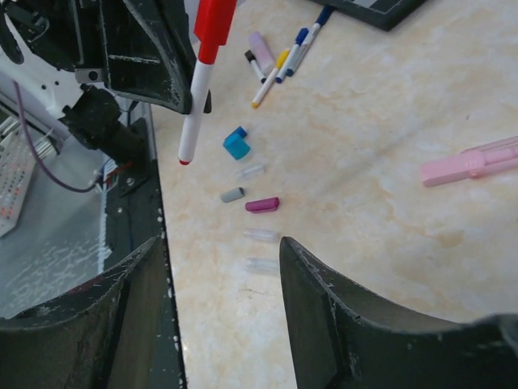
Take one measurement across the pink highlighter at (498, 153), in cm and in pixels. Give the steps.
True span ≈ 2.5 cm
Edges: (495, 141), (503, 170)
Span in the image = sqrt((503 - 495)^2 + (170 - 141)^2) = 30 px
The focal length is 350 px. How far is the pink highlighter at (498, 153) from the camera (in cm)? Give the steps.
Distance from the camera = focal length * true span / span in the image = 350 * 2.5 / 30 = 29.2 cm
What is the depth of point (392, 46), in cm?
42.9
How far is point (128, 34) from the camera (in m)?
0.220
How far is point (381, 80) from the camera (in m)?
0.411
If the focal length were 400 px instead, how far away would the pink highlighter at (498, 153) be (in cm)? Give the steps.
Distance from the camera = focal length * true span / span in the image = 400 * 2.5 / 30 = 33.3 cm
